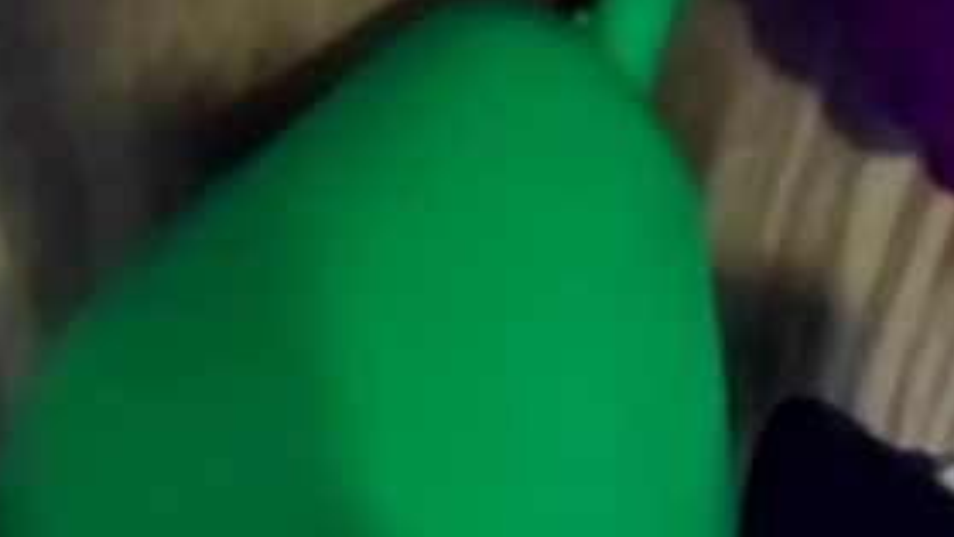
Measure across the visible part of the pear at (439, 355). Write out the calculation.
Actual span ≈ 6.2 cm
Opposite edges: (36, 372), (720, 344)
Span in the image = sqrt((720 - 36)^2 + (372 - 344)^2) = 685 px
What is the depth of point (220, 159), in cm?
14.3
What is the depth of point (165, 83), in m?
0.140
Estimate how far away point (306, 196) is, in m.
0.111
